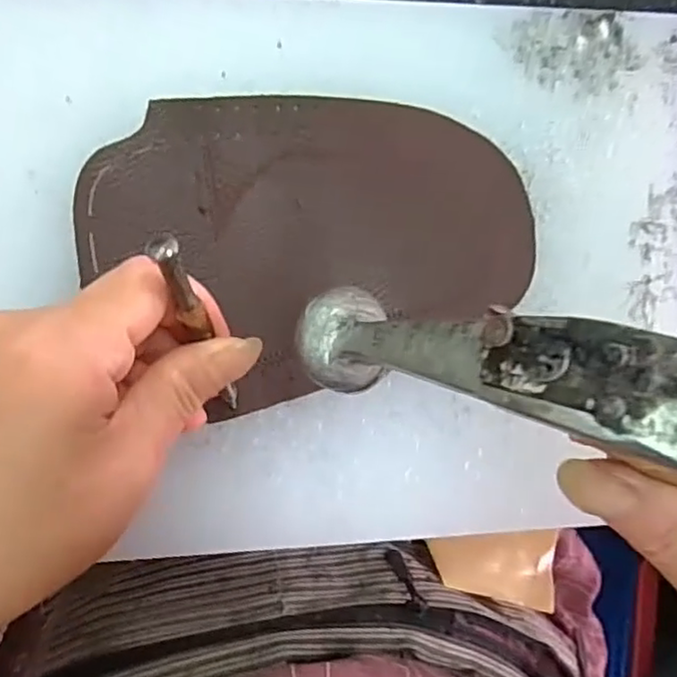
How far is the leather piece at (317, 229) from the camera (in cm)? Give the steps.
Opposite edges: (76, 258), (536, 258)
Actual size ≈ 16.4 cm
Apparent size = 536 - 76 = 460 px
Focal length ≈ 660 px
Depth = focal length · actual size / apparent size = 660 · 16.4 / 460 = 23.5 cm
